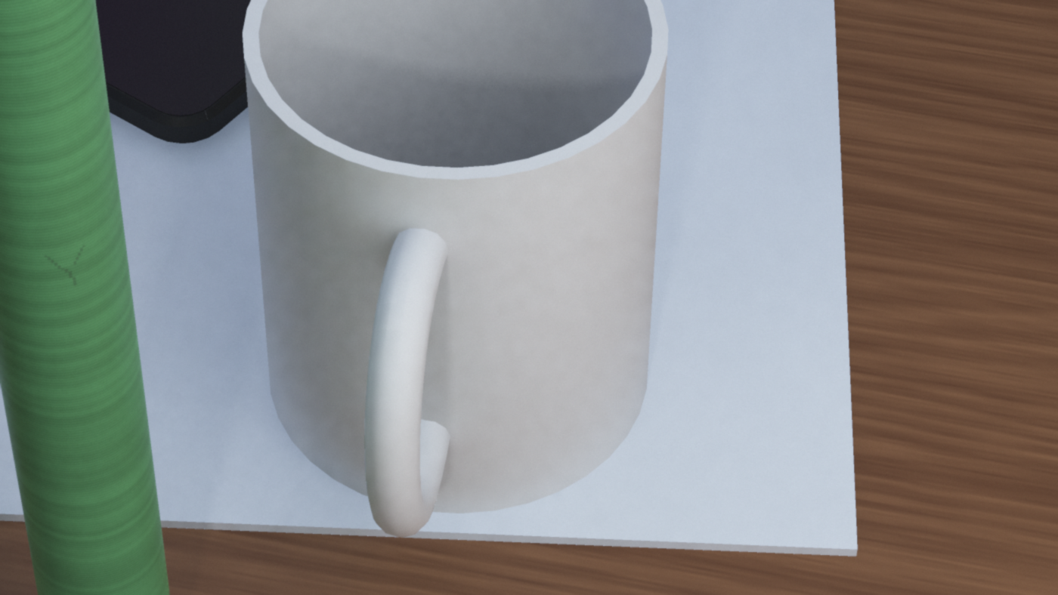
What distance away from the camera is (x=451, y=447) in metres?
0.574

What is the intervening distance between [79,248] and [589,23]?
5.82 inches

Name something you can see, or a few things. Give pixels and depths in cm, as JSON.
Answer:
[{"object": "mug", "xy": [456, 239], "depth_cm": 53.2}]

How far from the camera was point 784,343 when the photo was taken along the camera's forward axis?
2.039 ft

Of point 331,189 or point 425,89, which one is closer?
point 331,189

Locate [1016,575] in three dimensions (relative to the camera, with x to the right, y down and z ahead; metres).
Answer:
(0.097, 0.055, 0.582)

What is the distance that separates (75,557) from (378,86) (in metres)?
0.130

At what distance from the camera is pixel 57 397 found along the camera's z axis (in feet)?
1.612

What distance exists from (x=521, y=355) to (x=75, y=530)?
9.3 cm

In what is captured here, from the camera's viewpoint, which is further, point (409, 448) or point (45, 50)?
point (409, 448)

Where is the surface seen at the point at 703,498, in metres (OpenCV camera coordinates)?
(0.035, 0.041, 0.592)

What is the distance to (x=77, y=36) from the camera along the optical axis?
44.0 centimetres

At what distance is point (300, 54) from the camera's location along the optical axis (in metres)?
0.578

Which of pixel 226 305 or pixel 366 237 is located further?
pixel 226 305

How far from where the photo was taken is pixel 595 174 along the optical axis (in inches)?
20.98

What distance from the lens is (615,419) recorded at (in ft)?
1.944

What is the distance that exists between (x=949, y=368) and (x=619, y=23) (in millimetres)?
110

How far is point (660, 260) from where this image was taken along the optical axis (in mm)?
638
